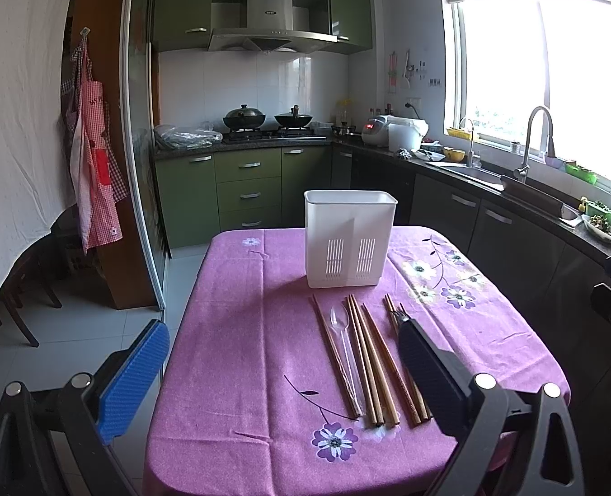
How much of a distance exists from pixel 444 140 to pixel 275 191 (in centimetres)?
126.5

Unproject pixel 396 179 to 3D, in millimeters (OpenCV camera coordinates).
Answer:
(489, -361, 1397)

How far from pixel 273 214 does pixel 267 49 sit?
1382 mm

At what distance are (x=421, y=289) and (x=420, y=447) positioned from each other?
0.303 m

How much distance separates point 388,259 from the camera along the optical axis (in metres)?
0.576

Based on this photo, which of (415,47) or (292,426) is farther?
(415,47)

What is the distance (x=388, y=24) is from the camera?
1684 mm

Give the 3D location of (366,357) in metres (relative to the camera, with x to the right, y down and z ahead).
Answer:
(0.082, 0.144, 0.341)

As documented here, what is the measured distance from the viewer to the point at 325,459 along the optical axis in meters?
0.219

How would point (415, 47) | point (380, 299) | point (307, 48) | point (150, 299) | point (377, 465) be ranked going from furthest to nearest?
point (307, 48), point (415, 47), point (150, 299), point (380, 299), point (377, 465)

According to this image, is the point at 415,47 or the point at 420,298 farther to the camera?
the point at 415,47

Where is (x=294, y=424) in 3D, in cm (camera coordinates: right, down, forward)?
(-0.8, 19.0, 25.6)

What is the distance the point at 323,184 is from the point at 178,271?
4.078 feet

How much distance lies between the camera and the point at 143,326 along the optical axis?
127.2 centimetres

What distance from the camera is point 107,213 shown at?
1010mm

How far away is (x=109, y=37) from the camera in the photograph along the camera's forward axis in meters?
0.737

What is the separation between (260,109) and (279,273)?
2061mm

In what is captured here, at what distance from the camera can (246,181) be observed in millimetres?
1868

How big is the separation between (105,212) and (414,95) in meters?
2.108

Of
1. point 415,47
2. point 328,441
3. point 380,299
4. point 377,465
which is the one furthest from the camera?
point 415,47

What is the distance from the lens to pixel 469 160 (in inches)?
52.92

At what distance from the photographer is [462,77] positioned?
1420 mm

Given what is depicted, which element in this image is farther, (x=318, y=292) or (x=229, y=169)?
(x=229, y=169)
